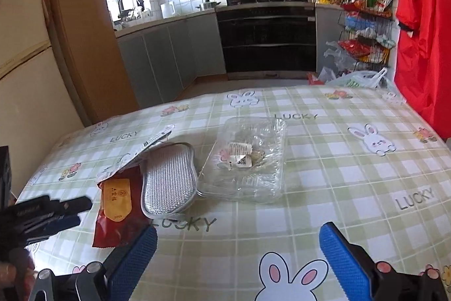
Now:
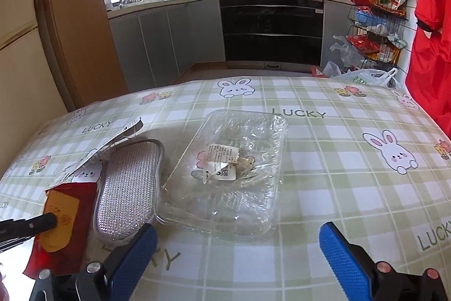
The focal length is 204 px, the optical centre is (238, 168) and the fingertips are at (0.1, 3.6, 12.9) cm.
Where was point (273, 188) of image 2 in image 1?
[279, 169]
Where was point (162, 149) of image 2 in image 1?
[192, 149]
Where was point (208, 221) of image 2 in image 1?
[234, 195]
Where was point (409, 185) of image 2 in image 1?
[387, 163]
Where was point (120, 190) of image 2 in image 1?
[163, 179]
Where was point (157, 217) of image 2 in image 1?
[198, 193]
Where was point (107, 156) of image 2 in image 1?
[146, 156]
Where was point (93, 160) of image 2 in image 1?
[135, 159]
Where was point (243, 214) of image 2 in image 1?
[260, 188]
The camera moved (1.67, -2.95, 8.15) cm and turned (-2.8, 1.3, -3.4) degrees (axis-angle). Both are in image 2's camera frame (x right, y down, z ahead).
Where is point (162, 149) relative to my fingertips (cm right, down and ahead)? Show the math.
Same point in image 1: (192, 149)
Lens distortion: too large to triangulate
Estimated depth ≈ 25.2 cm
Right of the camera ≈ -10.0 cm
Down from the camera ≈ -2.5 cm
Offset = (right, down, depth) - fingertips = (-10.0, -2.5, 25.2) - (0.1, 3.6, 12.9) = (-10.1, -6.1, 12.3) cm
Would closing now pinch that exact spot? no
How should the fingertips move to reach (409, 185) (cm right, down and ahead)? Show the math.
Same point in image 1: (387, 163)
Lens distortion: too large to triangulate
Estimated depth ≈ 19.8 cm
Right of the camera ≈ 22.7 cm
Down from the camera ≈ 2.2 cm
Offset = (right, down, depth) - fingertips = (22.7, 2.2, 19.8) - (0.1, 3.6, 12.9) = (22.6, -1.4, 6.9) cm
Would closing now pinch that exact spot? no
